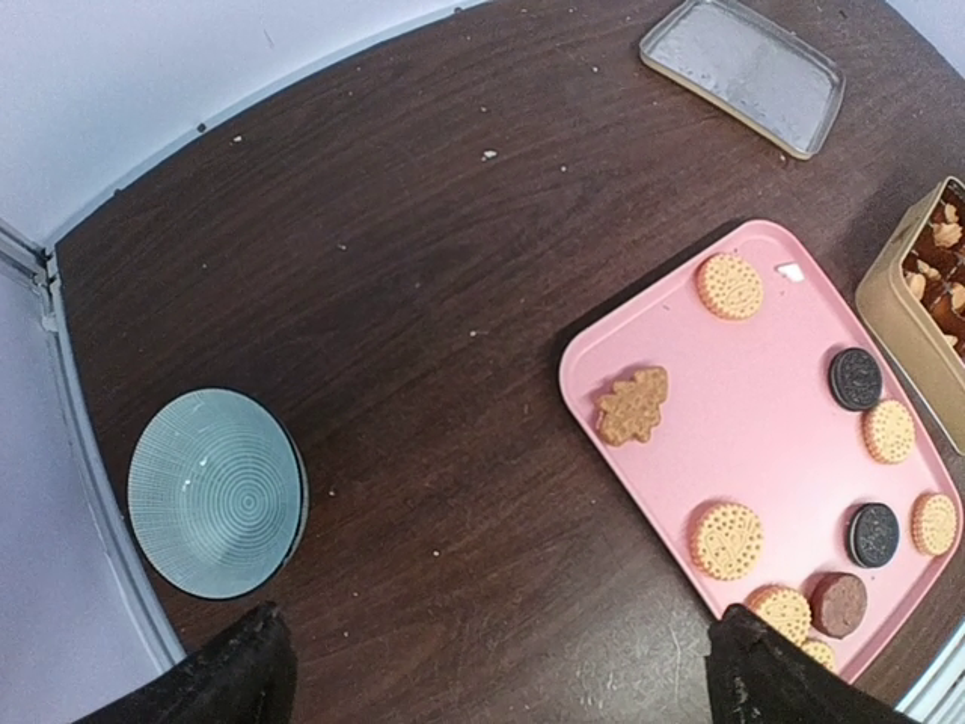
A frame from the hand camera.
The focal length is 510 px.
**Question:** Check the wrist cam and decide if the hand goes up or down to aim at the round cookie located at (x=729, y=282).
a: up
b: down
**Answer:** a

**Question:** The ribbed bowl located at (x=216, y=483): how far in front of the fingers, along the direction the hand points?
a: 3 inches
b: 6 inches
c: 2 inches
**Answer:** b

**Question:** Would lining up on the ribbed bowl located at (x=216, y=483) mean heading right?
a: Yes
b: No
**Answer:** b

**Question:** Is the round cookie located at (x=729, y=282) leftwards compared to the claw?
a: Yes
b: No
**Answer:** b

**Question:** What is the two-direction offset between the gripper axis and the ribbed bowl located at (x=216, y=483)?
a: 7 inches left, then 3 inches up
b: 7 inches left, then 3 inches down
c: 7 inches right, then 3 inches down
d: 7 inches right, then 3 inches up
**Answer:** b

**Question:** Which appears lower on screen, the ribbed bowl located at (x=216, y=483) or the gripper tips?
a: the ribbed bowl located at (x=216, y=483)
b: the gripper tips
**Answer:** b

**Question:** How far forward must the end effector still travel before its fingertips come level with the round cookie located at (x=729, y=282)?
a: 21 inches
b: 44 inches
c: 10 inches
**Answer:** c

